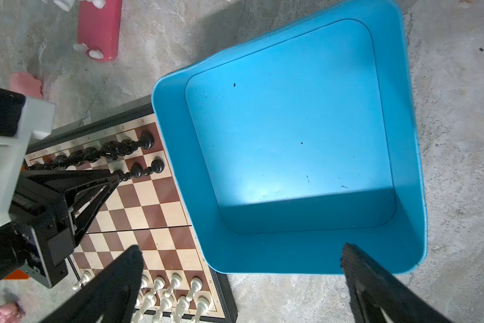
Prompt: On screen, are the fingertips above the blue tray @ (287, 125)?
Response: no

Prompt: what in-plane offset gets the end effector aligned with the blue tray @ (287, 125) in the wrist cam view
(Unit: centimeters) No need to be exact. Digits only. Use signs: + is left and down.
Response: -5, -1

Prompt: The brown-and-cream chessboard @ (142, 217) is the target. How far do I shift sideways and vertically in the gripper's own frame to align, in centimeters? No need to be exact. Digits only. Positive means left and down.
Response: +13, +12

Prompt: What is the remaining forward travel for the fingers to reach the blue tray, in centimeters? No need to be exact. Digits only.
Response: 12

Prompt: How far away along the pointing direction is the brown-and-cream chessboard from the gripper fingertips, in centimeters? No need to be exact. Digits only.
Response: 14

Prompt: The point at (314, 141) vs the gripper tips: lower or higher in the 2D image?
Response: higher

